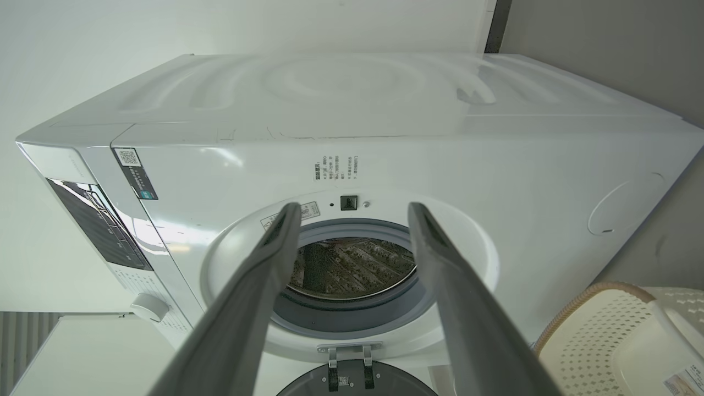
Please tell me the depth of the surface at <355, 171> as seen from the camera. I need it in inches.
About 11.9 inches
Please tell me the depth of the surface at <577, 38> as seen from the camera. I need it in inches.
About 20.9 inches
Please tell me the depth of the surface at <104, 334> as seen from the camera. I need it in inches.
About 48.3 inches
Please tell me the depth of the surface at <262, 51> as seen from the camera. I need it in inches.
About 29.7 inches
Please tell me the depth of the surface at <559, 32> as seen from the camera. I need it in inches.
About 22.7 inches
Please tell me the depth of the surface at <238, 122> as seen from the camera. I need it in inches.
About 12.1 inches
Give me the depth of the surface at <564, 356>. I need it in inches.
About 18.6 inches
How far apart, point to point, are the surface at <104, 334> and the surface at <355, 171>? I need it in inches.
About 64.9 inches
